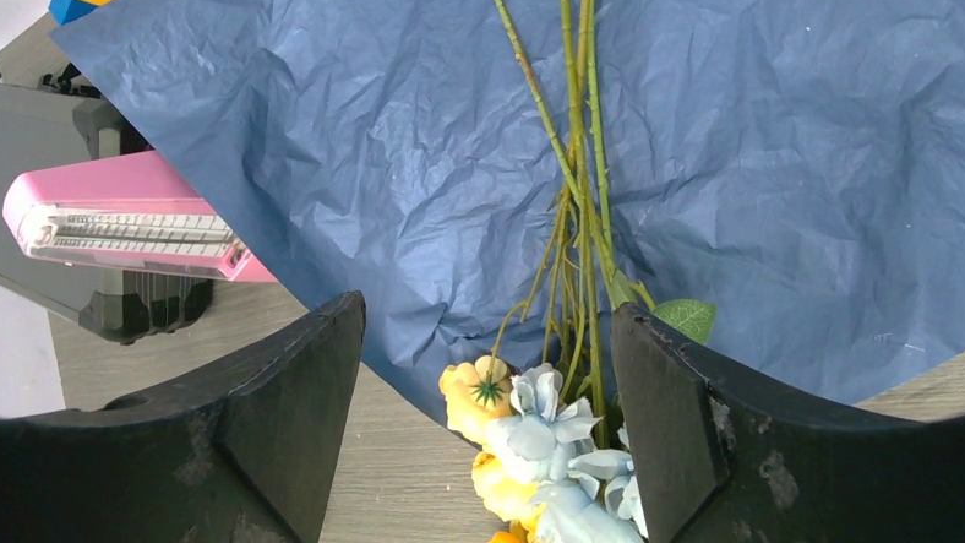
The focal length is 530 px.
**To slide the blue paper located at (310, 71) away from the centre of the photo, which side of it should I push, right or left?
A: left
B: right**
B: right

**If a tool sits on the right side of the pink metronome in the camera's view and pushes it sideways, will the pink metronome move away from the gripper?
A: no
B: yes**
B: yes

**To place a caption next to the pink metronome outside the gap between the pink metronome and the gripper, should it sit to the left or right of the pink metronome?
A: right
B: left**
B: left

